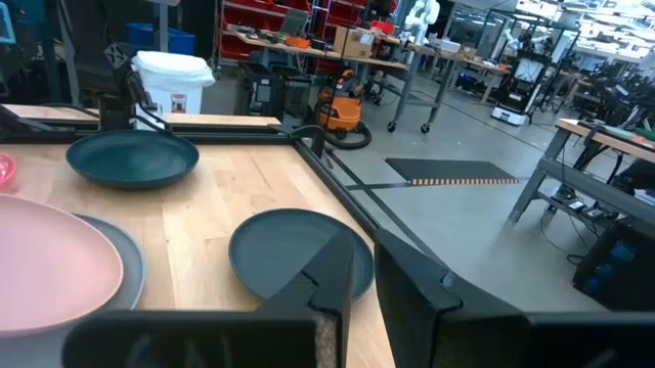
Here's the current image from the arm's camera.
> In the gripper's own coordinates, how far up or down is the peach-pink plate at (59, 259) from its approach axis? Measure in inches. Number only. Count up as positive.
-5.5
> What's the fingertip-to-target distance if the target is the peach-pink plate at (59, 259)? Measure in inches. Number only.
15.2
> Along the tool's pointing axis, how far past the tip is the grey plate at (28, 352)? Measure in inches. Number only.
4.3
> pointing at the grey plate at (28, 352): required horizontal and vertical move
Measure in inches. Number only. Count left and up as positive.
[10.2, -6.6]
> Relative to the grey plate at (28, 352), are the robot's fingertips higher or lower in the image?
higher
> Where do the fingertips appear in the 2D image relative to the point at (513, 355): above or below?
above
